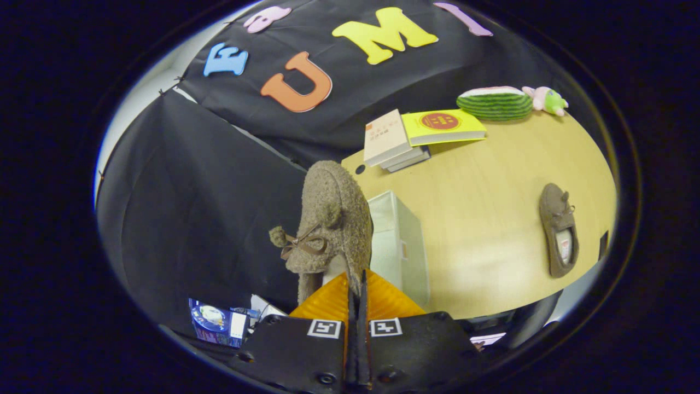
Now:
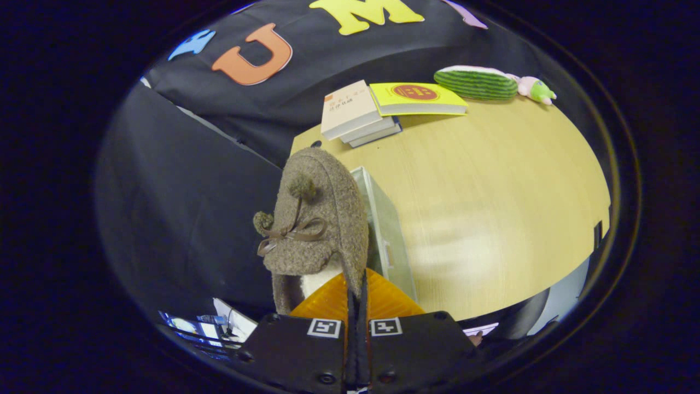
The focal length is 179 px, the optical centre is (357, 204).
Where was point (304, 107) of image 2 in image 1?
[348, 133]
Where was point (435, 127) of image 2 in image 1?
[457, 152]
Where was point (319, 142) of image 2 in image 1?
[363, 166]
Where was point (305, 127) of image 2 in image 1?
[350, 152]
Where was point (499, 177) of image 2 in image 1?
[509, 195]
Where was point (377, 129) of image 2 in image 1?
[409, 157]
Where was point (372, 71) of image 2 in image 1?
[403, 97]
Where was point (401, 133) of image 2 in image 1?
[429, 160]
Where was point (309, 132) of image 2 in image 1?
[354, 157]
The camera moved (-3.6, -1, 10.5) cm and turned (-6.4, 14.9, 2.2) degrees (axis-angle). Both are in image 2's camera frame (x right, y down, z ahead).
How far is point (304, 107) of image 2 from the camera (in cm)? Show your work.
In image 1: (348, 133)
Lens distortion: too large to triangulate
Depth ≈ 62.9 cm
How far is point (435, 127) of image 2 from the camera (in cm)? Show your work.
In image 1: (457, 152)
Lens distortion: too large to triangulate
Depth ≈ 42.1 cm
